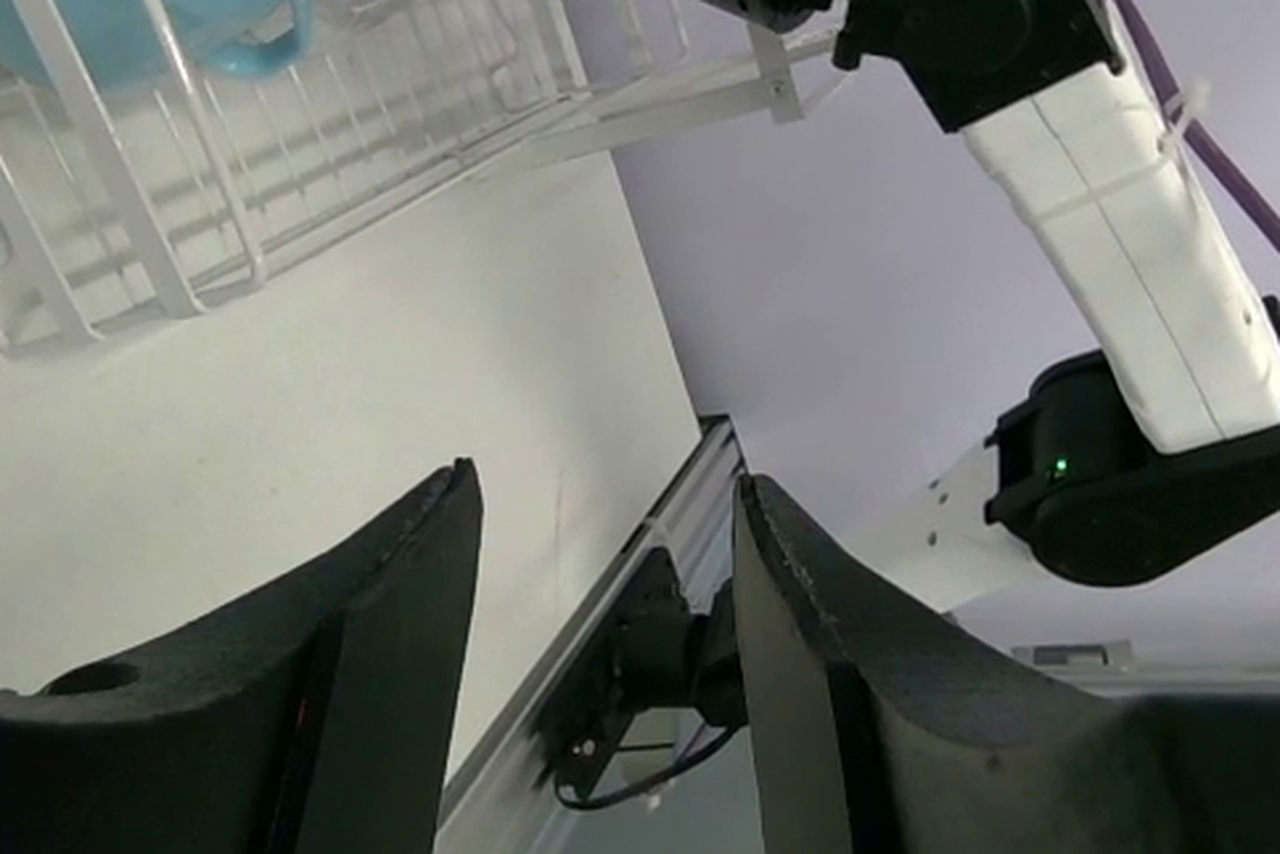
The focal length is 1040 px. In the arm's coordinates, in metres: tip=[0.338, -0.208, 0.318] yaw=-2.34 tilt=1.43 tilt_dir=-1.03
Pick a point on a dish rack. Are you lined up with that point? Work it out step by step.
Dish rack: pixel (146, 204)
Where the gripper would land if lowered straight down: left of the picture
Offset right in the picture: about 0.040 m
Offset up in the picture: about 0.127 m
Picture right, in the arm's axes = (cos(yaw), sin(yaw)) = (cos(-2.34), sin(-2.34)) = (-0.696, -0.718)
Picture up, in the arm's axes = (-sin(yaw), cos(yaw)) = (0.718, -0.696)
Move = offset right * picture right + offset up * picture up = 0.040 * (-0.696, -0.718) + 0.127 * (0.718, -0.696) = (0.063, -0.117) m
Target = tip + move = (0.338, -0.208) + (0.063, -0.117) = (0.401, -0.325) m
Length of the move = sqrt(0.063^2 + (-0.117)^2) = 0.133 m
Lined up (within 0.02 m)? 0.133 >= 0.02, so no
